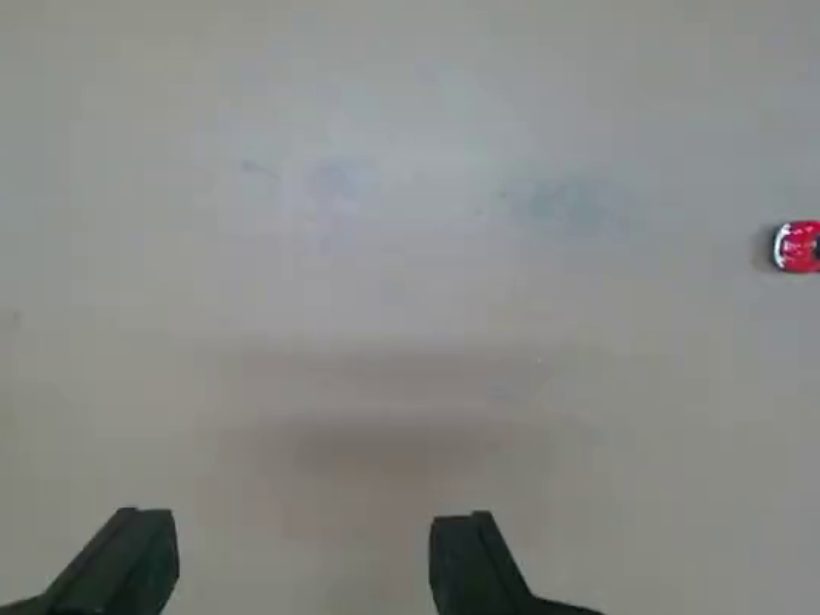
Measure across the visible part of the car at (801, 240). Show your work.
Actual size ≈ 4.8 cm
Opposite edges: (801, 221), (801, 273)
Apparent size = 273 - 221 = 52 px
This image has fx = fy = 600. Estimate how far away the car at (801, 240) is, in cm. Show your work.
Depth = focal length * actual size / apparent size = 600 * 4.8 / 52 = 55.4 cm
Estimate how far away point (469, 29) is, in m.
0.535
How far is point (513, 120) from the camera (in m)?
0.545
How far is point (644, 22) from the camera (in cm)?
52.7
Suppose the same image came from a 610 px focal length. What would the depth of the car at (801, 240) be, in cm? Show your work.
Depth = focal length * actual size / apparent size = 610 * 4.8 / 52 = 56.3 cm
